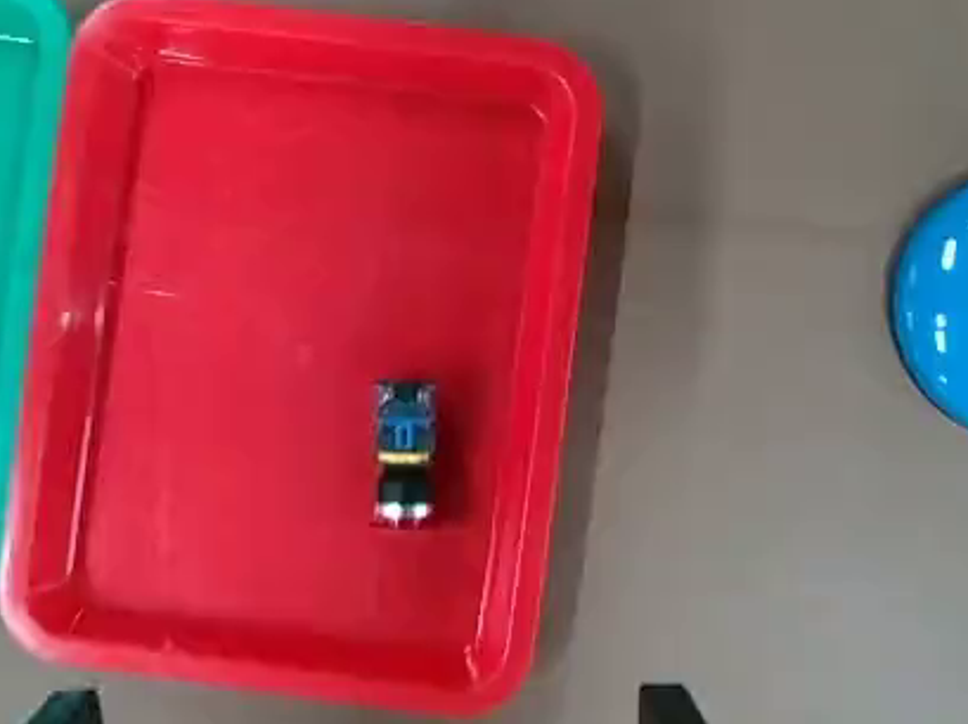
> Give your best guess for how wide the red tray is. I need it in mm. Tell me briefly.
That'd be about 261 mm.
